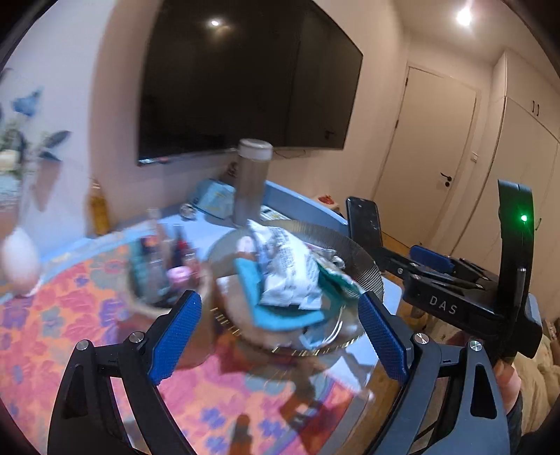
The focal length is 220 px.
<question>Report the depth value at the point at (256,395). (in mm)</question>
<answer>199 millimeters.</answer>
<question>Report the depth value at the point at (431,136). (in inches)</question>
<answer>67.1 inches.</answer>
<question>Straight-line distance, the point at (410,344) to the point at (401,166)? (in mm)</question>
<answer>2563 millimeters.</answer>
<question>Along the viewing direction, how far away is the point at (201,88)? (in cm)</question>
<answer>33.5 centimeters.</answer>
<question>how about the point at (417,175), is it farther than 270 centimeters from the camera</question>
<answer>No.</answer>
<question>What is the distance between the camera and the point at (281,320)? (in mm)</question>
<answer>198 millimeters.</answer>
